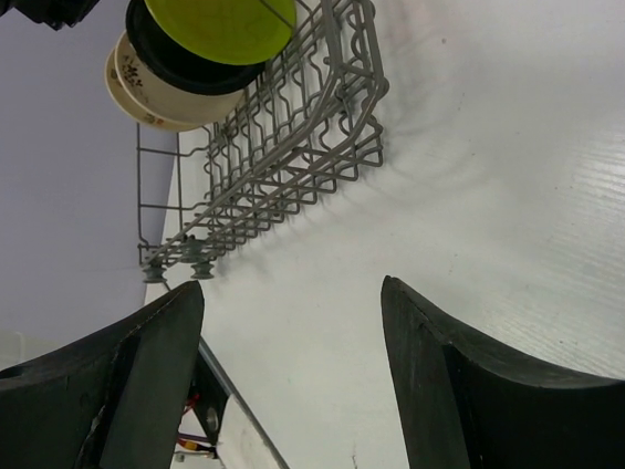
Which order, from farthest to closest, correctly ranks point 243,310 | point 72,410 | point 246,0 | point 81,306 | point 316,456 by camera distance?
point 81,306 → point 243,310 → point 246,0 → point 316,456 → point 72,410

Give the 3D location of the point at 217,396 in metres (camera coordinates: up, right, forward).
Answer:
(-0.200, -0.117, 0.538)

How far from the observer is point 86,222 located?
0.737 m

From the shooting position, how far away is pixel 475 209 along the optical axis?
26.2 centimetres

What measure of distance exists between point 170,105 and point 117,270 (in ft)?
1.402

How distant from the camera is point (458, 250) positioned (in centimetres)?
27.0

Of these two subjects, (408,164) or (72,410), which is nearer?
(72,410)

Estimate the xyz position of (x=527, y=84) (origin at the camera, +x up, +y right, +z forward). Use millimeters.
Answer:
(83, 118, 239)

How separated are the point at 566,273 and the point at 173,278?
1.985 feet

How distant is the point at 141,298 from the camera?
2.750 feet

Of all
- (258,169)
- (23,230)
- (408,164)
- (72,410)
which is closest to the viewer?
(72,410)

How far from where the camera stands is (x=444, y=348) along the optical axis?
85 mm

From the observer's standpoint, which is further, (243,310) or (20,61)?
(20,61)

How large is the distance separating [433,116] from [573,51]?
0.293ft

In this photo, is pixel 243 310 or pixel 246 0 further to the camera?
pixel 243 310

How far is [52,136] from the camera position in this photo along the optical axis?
665 mm

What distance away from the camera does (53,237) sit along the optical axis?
718mm

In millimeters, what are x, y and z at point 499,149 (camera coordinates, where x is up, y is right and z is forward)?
(49, 107, 251)

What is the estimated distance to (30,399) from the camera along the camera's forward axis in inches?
2.22

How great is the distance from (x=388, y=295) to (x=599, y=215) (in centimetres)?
13.5

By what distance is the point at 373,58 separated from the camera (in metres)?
0.253

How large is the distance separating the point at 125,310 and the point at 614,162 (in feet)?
2.693

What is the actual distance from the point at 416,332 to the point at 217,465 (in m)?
0.530
